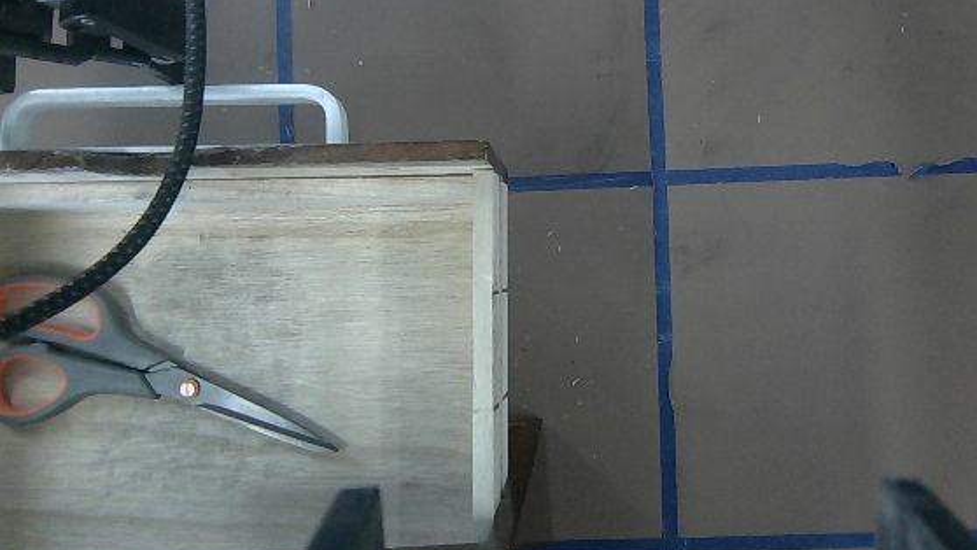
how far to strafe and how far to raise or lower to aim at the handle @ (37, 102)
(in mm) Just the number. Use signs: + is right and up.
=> (-271, 85)
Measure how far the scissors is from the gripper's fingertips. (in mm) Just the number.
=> 360
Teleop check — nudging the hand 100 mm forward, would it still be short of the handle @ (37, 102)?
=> yes
